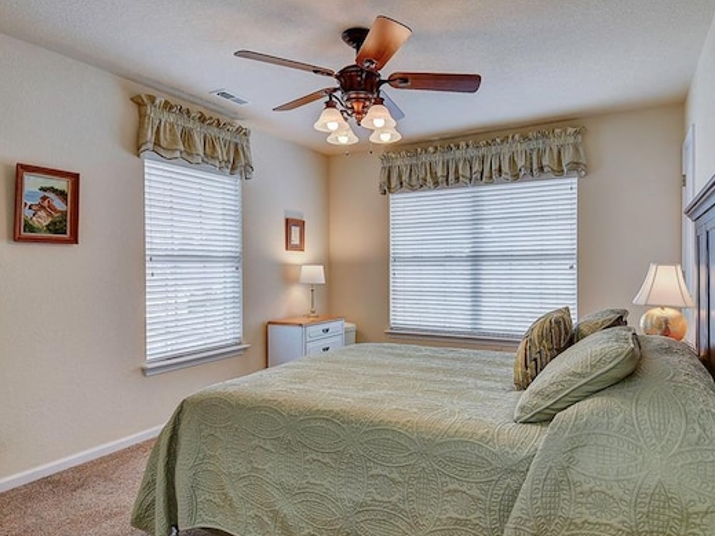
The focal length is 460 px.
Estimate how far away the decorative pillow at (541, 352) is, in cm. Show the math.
Endpoints: (513, 372), (571, 315)
Physical span ≈ 37.8 cm
Span in the image = sqrt((571 - 513)^2 + (372 - 315)^2) = 81 px
Distance from the camera = focal length * physical span / span in the image = 460 * 37.8 / 81 = 214.7 cm
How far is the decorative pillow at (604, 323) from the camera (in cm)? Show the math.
Endpoints: (574, 331), (628, 313)
Physical span ≈ 27.5 cm
Span in the image = sqrt((628 - 574)^2 + (331 - 313)^2) = 57 px
Distance from the camera = focal length * physical span / span in the image = 460 * 27.5 / 57 = 221.9 cm
